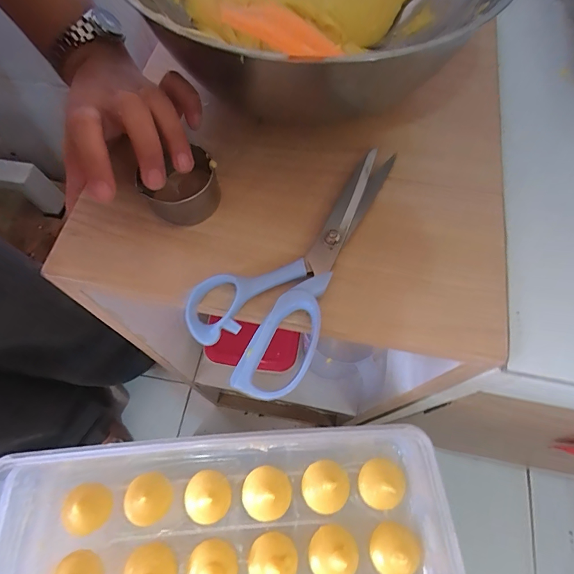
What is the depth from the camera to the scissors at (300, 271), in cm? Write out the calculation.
Opposite edges: (372, 149), (268, 401)
Physical size across the view ~ 17.9 cm
Size in pixels = sqrt((372 - 268)**2 + (401 - 149)**2) = 273 px
Focal length ~ 380 px
Depth = focal length * physical size / size in pixels = 380 * 17.9 / 273 = 24.9 cm
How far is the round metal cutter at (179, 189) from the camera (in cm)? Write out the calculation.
Opposite edges: (136, 183), (219, 184)
Physical size across the view ~ 5.8 cm
Size in pixels = sqrt((219 - 136)**2 + (184 - 183)**2) = 83 px
Depth = focal length * physical size / size in pixels = 380 * 5.8 / 83 = 26.6 cm
